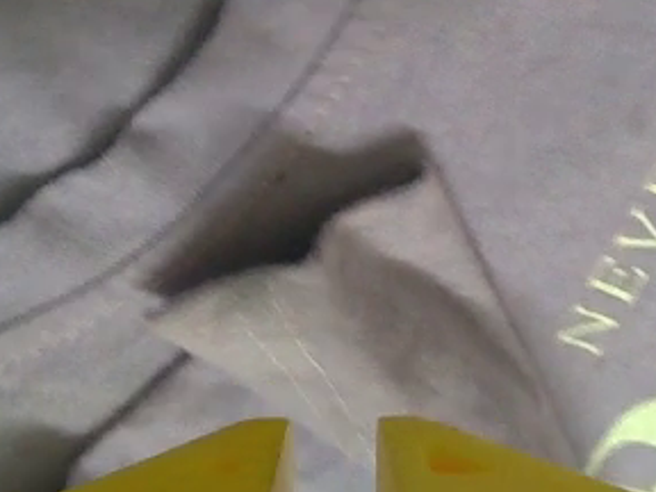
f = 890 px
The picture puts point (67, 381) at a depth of 14.2 centimetres.
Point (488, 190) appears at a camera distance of 15.0 centimetres.
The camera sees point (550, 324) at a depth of 16.8 centimetres.
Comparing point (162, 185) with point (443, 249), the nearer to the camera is point (162, 185).
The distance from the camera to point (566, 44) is 14.2 centimetres.
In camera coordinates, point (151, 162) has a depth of 12.8 centimetres.
